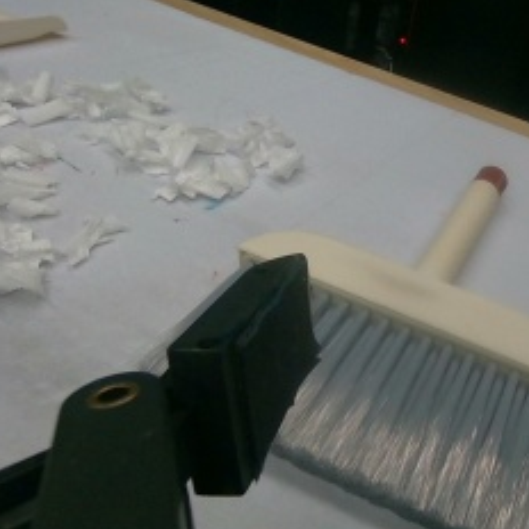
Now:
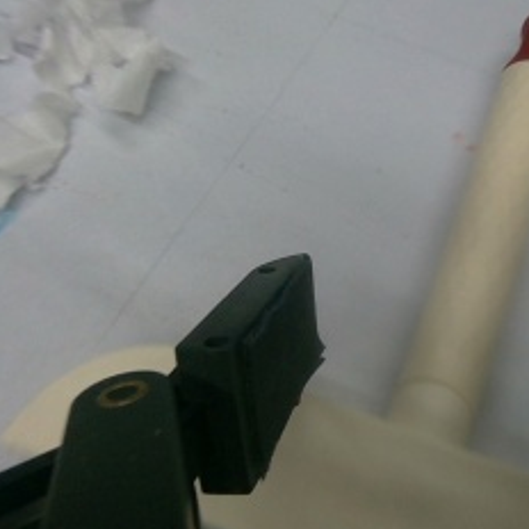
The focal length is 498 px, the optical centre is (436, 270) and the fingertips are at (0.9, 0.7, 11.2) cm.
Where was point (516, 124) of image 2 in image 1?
[472, 202]
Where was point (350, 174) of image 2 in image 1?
[387, 216]
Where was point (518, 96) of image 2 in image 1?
[474, 193]
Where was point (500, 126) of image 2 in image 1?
[464, 203]
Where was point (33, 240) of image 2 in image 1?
[230, 214]
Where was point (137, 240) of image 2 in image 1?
[280, 222]
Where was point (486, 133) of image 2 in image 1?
[456, 207]
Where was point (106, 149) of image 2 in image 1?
[267, 191]
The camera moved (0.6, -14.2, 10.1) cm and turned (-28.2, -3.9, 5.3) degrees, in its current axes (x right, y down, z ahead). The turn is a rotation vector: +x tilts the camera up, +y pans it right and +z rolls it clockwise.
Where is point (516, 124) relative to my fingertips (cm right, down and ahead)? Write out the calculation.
Same point in image 1: (472, 202)
Lens distortion: small
Corrected for the turn = (472, 202) rotated by (28.2, 3.9, -5.3) degrees = (498, -99)
Shift in y = -99 - 124 = -223 px
Pixels from centre = -99 - 270 = -369 px
Depth = (focal length * move down - pixels from centre * move ahead) / shift = (498 * (-14.2) - (-369) * 10.1) / (-223) = (-7071.6 - (-3726.9)) / (-223) = -3344.7 / (-223) = 15.0 cm
Right of the camera = (x - centre x) * depth / focal length = (516 - 436) * 15.0 / 498 = 2.4 cm
Down from the camera = (y - centre y) * depth / focal length = (124 - 270) * 15.0 / 498 = -4.4 cm
From the fingertips = (right, down, depth) - fingertips = (2.4, -4.4, 15.0) - (0.9, 0.7, 11.2) = (1.5, -5.1, 3.8) cm
If I closed now, would that point be between the fingertips? no
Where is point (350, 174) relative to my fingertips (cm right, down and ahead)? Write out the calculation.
Same point in image 1: (387, 216)
Lens distortion: small
Corrected for the turn = (387, 216) rotated by (28.2, 3.9, -5.3) degrees = (397, -65)
Shift in y = -65 - 174 = -239 px
Pixels from centre = -65 - 270 = -335 px
Depth = (focal length * move down - pixels from centre * move ahead) / shift = (498 * (-14.2) - (-335) * 10.1) / (-239) = (-7071.6 - (-3383.5)) / (-239) = -3688.1 / (-239) = 15.4 cm
Right of the camera = (x - centre x) * depth / focal length = (350 - 436) * 15.4 / 498 = -2.7 cm
Down from the camera = (y - centre y) * depth / focal length = (174 - 270) * 15.4 / 498 = -3.0 cm
From the fingertips = (right, down, depth) - fingertips = (-2.7, -3.0, 15.4) - (0.9, 0.7, 11.2) = (-3.6, -3.7, 4.2) cm
If I closed now, would that point be between the fingertips? no
